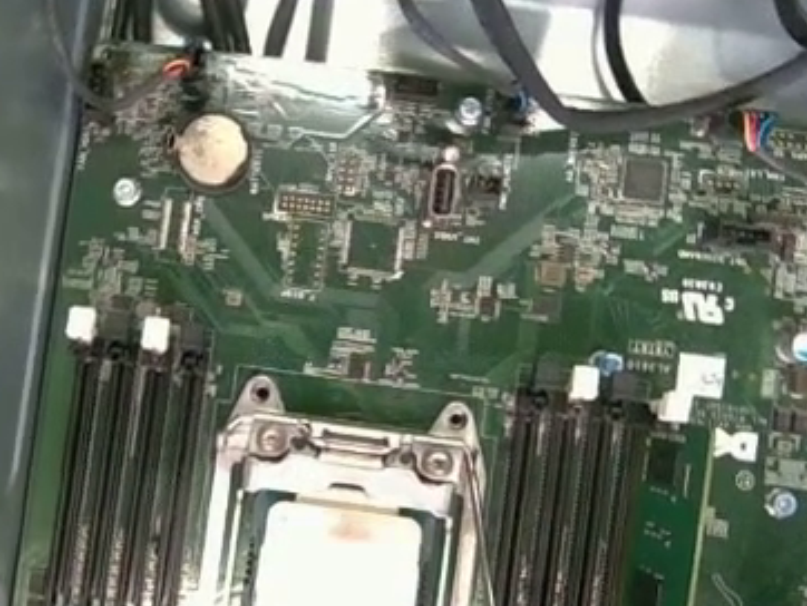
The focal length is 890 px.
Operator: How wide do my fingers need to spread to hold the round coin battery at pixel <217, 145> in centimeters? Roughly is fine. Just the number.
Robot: 2
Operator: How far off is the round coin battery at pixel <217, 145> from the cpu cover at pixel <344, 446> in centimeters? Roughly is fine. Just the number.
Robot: 9
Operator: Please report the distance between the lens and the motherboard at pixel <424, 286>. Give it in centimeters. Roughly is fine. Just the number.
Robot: 25
